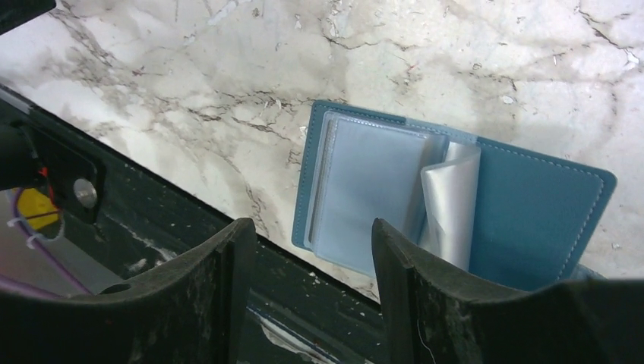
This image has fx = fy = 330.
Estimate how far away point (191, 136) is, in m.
0.253
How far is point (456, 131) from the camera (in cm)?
18.1
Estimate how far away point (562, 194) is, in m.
0.167
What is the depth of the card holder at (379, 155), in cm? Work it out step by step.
Real size ≈ 16.5 cm
Edges: (300, 177), (588, 240)
Size in the image = √((588 − 300)² + (240 − 177)²) = 295 px
Depth = focal length × real size / size in the image = 330 × 16.5 / 295 = 18.5 cm
